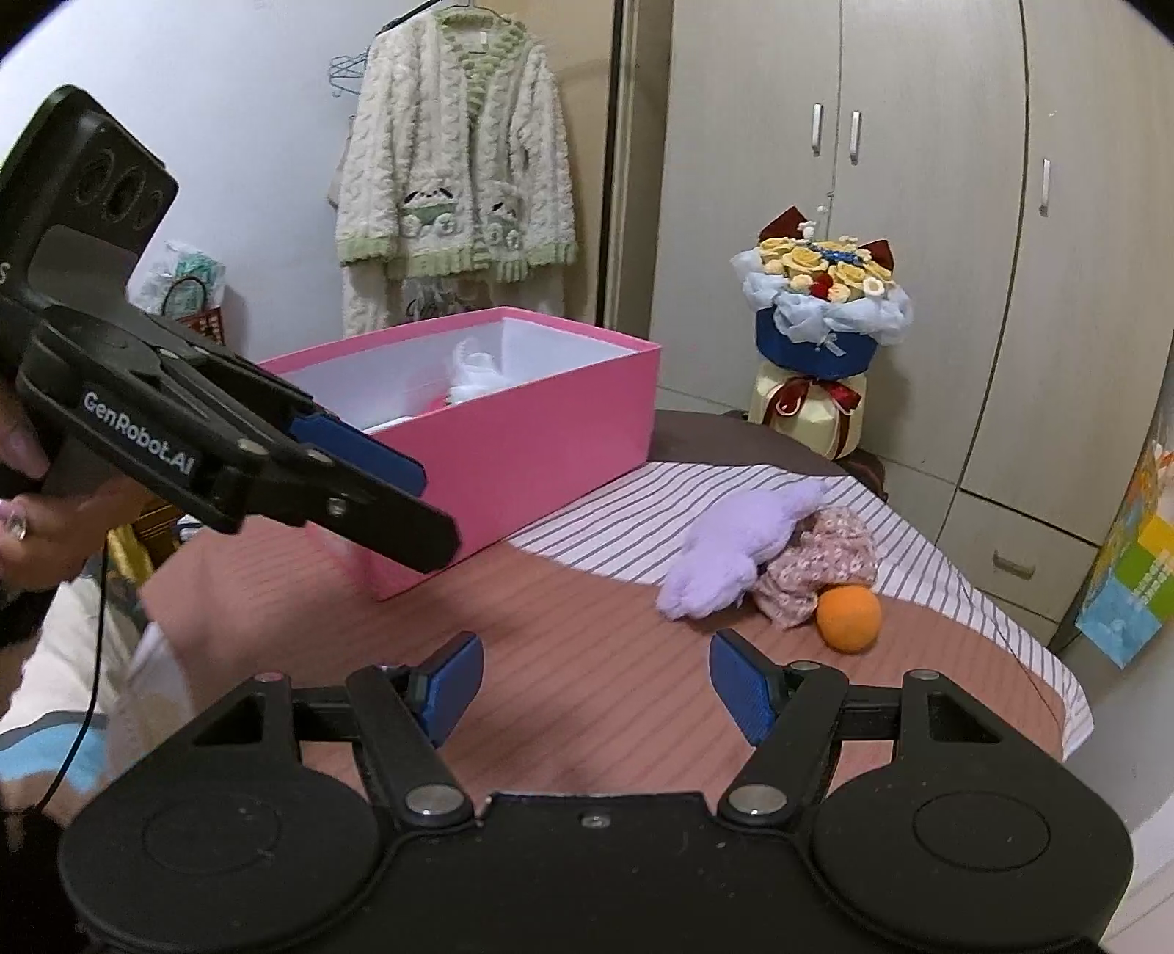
For the soft round orange ball seen at [850, 610] to be deleted by the crop, which half of the frame should be trimmed off, left or right?
=> right
A shout from the camera bounces off each object. Which of the lilac plush seen at [748, 528] or the cardigan seen at [458, 166] sends its echo back quicker?
=> the lilac plush
Towing the lilac plush seen at [748, 528] and the cardigan seen at [458, 166] away from the lens together, is the cardigan seen at [458, 166] the trailing one?
=> no
A gripper sweeps horizontally across the image from the left edge to the right edge. Which does it pass first, the cardigan seen at [458, 166] or the soft round orange ball seen at [850, 610]?
=> the cardigan
Moving the lilac plush seen at [748, 528] only sideways to close the gap with the cardigan seen at [458, 166], does it go left or right?
=> left
